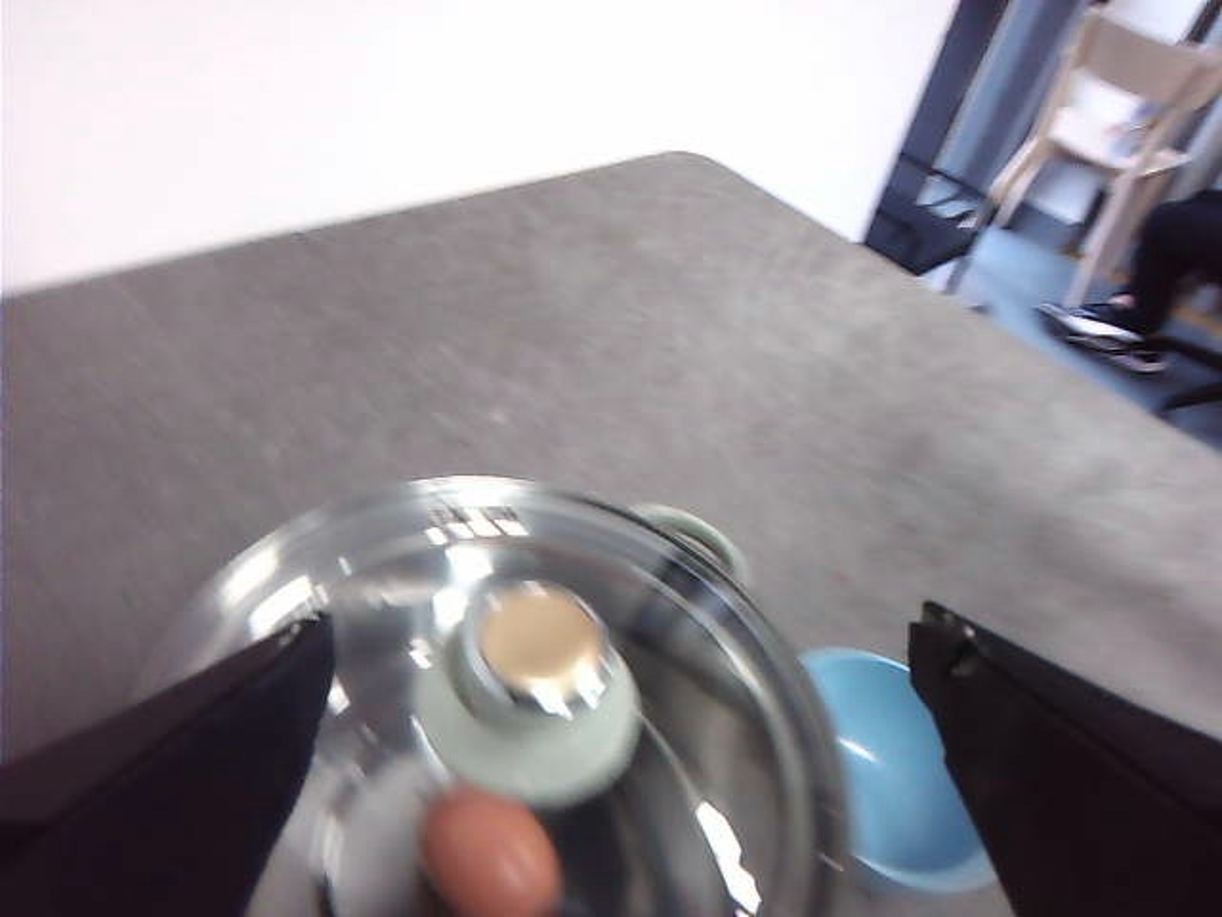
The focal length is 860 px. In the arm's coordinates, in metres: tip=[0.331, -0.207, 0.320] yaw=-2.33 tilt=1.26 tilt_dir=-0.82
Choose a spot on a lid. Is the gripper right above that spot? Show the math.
Lid: at (384, 575)
Going straight down, the gripper lands: below the picture
Error right in the picture ≈ -0.070 m
Error up in the picture ≈ 0.165 m
Picture right, in the arm's axes = (cos(yaw), sin(yaw)) = (cos(-2.33), sin(-2.33)) = (-0.688, -0.725)
Picture up, in the arm's axes = (-sin(yaw), cos(yaw)) = (0.725, -0.688)
Move = error right × picture right + error up × picture up = -0.070 × (-0.688, -0.725) + 0.165 × (0.725, -0.688) = (0.168, -0.063) m
New position = tip + move = (0.331, -0.207) + (0.168, -0.063) = (0.499, -0.270) m
Distance to move = √(0.168² + (-0.063)²) = 0.179 m
Lined up (within 0.02 m)? 0.179 ≥ 0.02, so no
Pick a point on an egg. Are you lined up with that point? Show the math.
Egg: at (491, 856)
Going straight down, the gripper lands: below the picture
Error right in the picture ≈ -0.012 m
Error up in the picture ≈ 0.073 m
Picture right, in the arm's axes = (cos(yaw), sin(yaw)) = (cos(-2.33), sin(-2.33)) = (-0.688, -0.725)
Picture up, in the arm's axes = (-sin(yaw), cos(yaw)) = (0.725, -0.688)
Move = error right × picture right + error up × picture up = -0.012 × (-0.688, -0.725) + 0.073 × (0.725, -0.688) = (0.061, -0.042) m
New position = tip + move = (0.331, -0.207) + (0.061, -0.042) = (0.392, -0.249) m
Distance to move = √(0.061² + (-0.042)²) = 0.074 m
Lined up (within 0.02 m)? 0.074 ≥ 0.02, so no
